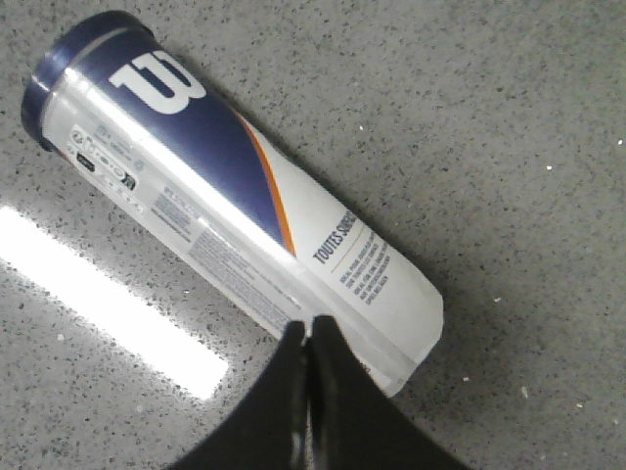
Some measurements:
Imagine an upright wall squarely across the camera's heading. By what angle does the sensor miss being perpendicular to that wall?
8 deg
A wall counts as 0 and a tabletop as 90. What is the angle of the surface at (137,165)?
55 deg
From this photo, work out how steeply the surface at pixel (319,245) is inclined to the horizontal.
6 deg
